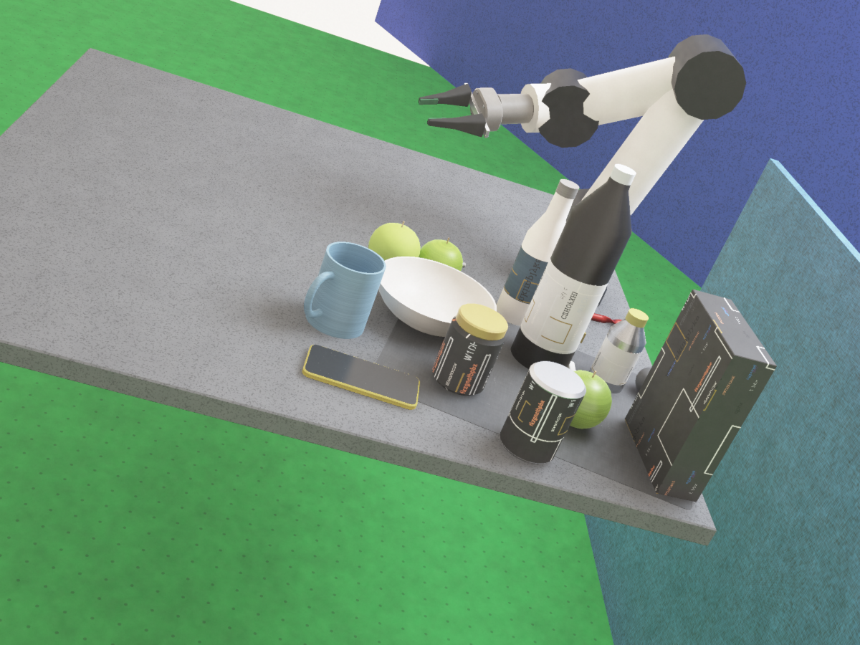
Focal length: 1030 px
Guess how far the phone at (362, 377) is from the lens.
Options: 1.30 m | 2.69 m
1.30 m
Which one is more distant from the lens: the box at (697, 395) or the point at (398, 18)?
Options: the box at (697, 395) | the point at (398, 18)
the point at (398, 18)
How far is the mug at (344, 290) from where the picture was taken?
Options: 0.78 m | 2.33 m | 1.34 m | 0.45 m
1.34 m
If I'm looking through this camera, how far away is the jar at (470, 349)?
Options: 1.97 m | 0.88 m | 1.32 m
1.32 m
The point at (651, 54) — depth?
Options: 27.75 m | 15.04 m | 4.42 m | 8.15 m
4.42 m
